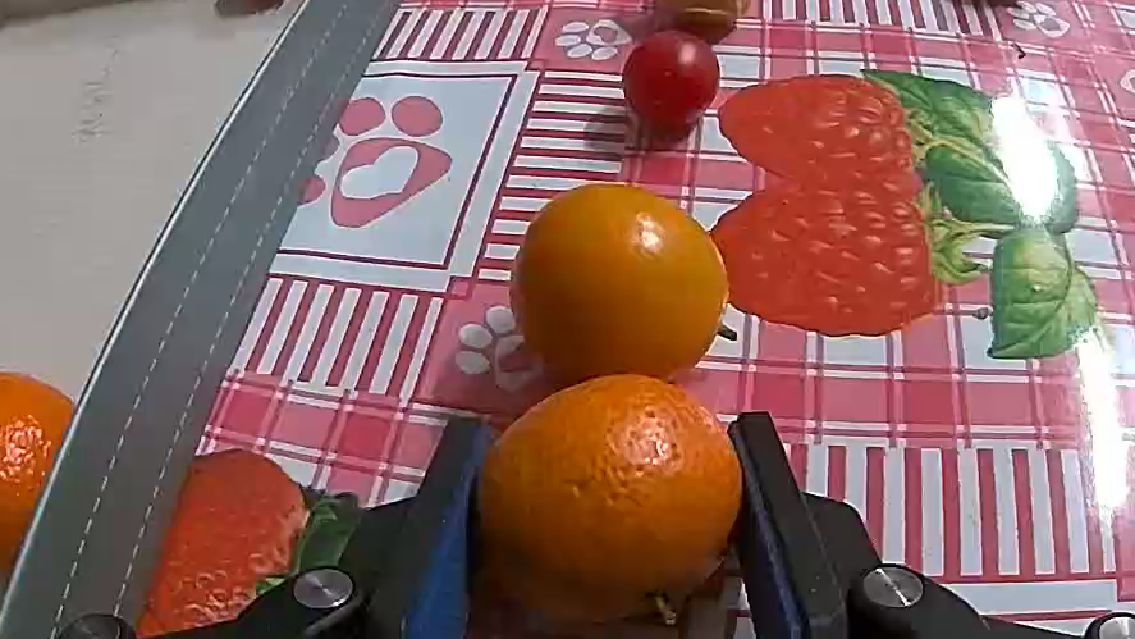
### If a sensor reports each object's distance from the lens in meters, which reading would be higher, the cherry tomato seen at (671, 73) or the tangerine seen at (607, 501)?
the cherry tomato

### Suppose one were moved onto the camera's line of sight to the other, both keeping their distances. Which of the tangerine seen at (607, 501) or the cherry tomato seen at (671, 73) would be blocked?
the cherry tomato

